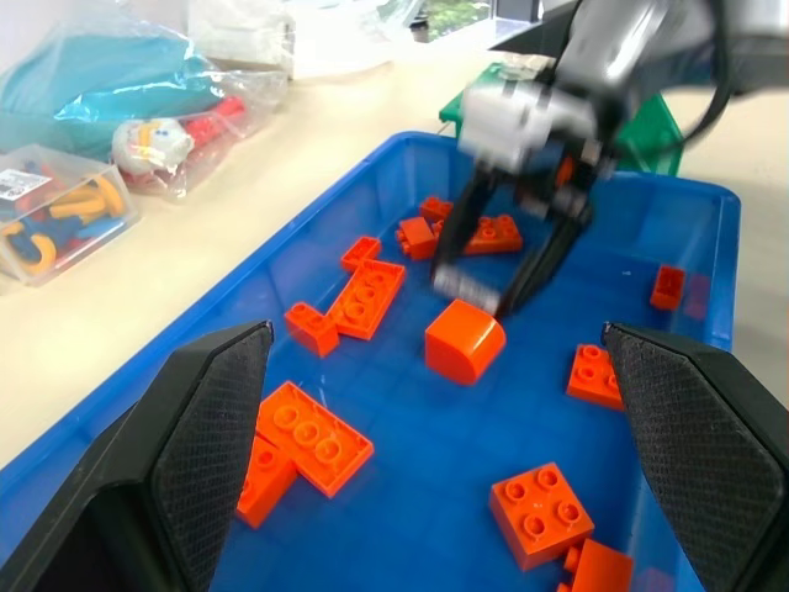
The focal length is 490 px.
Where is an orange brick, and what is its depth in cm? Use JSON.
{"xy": [540, 517], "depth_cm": 18.1}
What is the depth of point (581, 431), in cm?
22.9
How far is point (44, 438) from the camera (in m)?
0.182
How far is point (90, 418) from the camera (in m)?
0.190
